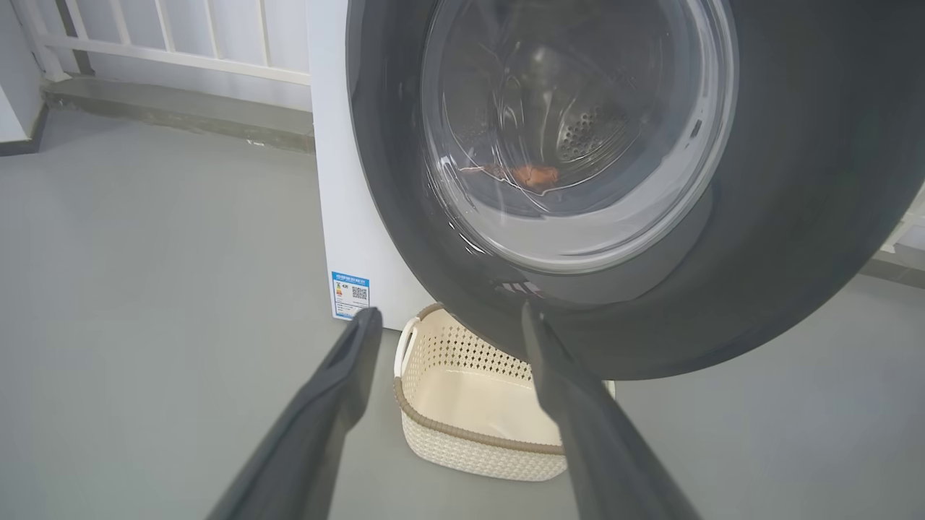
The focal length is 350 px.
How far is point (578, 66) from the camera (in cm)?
40.5
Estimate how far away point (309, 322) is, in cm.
64.2
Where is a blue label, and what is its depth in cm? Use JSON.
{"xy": [350, 292], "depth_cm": 59.8}
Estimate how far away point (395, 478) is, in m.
0.46
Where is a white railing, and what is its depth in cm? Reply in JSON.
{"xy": [183, 59], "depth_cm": 113.6}
